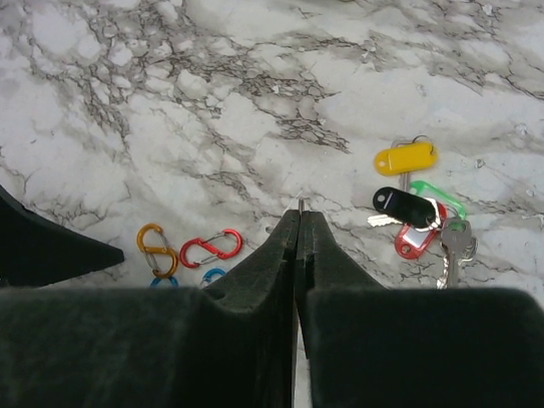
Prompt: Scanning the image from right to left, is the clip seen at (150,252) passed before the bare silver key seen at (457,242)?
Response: no

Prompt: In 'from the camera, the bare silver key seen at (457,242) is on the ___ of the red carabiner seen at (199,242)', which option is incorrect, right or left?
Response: left

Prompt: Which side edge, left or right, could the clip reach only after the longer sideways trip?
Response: right

